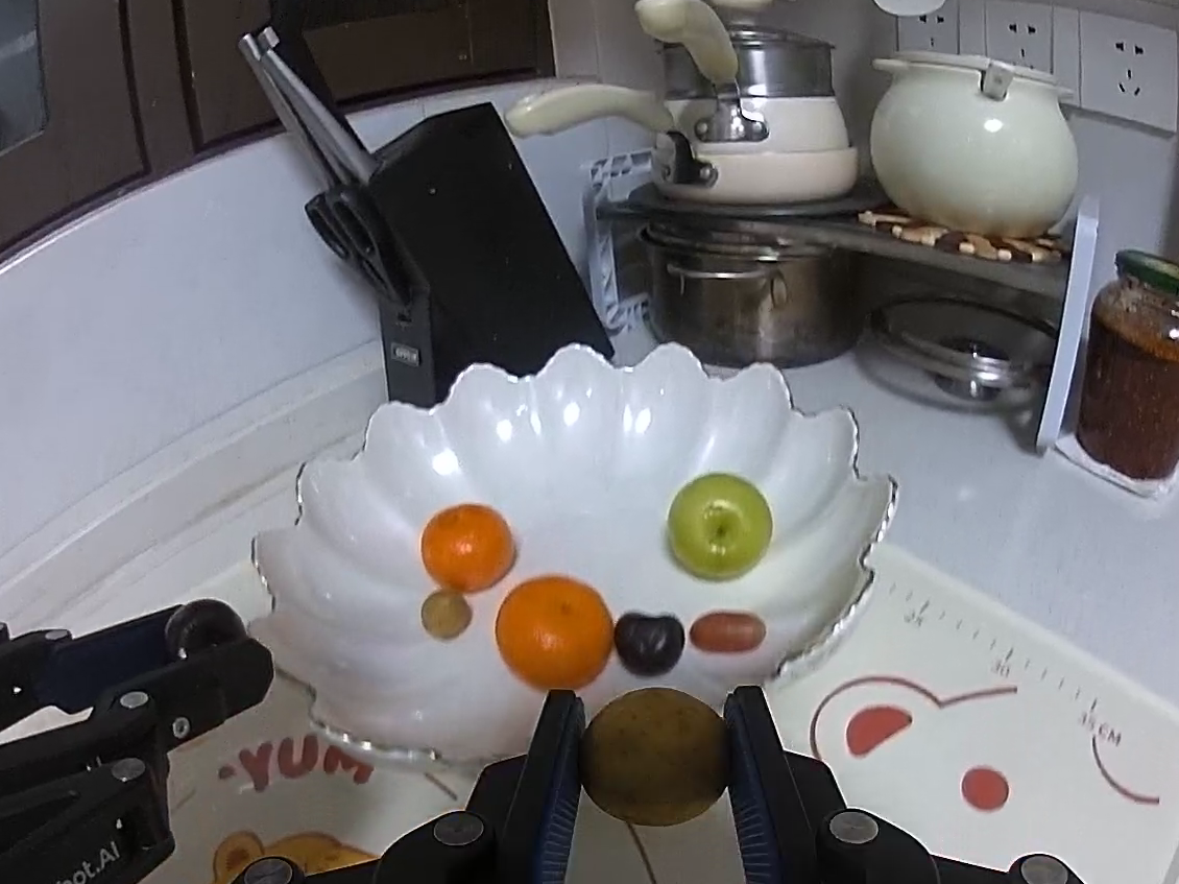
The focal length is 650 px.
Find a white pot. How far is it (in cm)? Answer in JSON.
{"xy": [972, 143], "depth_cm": 32.6}
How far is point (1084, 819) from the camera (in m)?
0.194
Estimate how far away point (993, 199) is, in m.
0.345
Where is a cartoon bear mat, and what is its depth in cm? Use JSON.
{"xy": [1007, 759], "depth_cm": 22.3}
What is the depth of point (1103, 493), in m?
0.354
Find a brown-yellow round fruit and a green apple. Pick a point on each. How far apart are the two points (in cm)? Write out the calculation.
Brown-yellow round fruit: at (656, 756), depth ≈ 10.3 cm
Green apple: at (719, 524), depth ≈ 28.6 cm
Gap across the image ≈ 5.1 cm
Depth gap = 28.6 − 10.3 = 18.3 cm
Total distance = √(gap across the image² + depth gap²) = √(5.1² + 18.3²) = 19.0 cm
